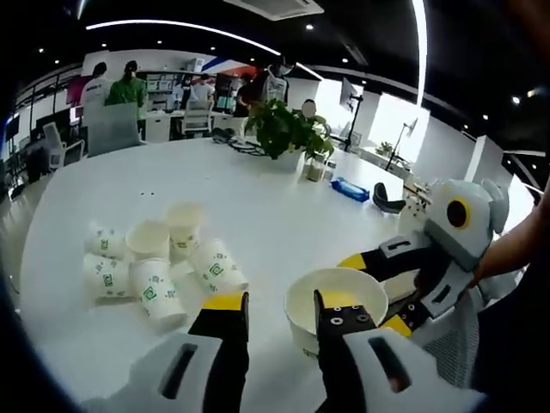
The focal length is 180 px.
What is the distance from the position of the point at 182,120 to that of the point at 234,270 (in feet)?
9.693

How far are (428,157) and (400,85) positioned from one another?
2170 millimetres

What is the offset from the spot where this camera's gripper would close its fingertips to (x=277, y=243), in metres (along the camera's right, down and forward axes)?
(-0.002, 0.033, 0.270)

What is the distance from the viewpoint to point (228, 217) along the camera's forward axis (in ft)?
1.417

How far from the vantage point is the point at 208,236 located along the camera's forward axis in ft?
1.185

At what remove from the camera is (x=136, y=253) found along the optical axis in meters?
0.182

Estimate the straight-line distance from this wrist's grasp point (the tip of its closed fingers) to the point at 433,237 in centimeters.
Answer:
15.9

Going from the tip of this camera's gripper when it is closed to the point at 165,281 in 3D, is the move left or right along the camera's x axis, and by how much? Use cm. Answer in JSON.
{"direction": "left", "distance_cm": 14.6}

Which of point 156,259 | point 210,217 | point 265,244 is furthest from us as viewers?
point 210,217

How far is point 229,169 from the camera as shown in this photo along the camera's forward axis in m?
0.696

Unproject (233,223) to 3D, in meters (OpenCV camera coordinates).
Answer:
(-0.109, 0.041, 0.420)

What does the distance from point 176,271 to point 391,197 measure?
3.408ft

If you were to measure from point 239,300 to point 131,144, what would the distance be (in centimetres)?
152.1

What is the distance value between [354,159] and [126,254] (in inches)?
69.56

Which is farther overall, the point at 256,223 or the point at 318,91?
the point at 318,91

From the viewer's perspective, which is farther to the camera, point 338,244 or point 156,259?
point 338,244

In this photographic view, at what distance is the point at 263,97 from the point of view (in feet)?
4.721

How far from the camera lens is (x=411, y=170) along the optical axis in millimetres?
2676

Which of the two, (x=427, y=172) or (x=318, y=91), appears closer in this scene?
(x=427, y=172)

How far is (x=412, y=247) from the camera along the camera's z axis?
13.8 centimetres

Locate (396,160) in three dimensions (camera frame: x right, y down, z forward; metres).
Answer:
(2.282, -0.884, 2.925)

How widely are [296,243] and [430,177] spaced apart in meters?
5.594

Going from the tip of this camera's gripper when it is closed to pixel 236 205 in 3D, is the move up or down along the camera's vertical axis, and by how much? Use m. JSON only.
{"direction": "up", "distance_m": 0.052}

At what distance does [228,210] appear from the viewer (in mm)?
458

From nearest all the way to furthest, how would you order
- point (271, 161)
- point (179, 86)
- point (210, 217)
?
point (210, 217) < point (271, 161) < point (179, 86)

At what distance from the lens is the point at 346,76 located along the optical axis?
14.304 feet

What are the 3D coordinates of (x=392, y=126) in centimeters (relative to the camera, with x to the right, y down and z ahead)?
(338.1, -238.9, 428.7)
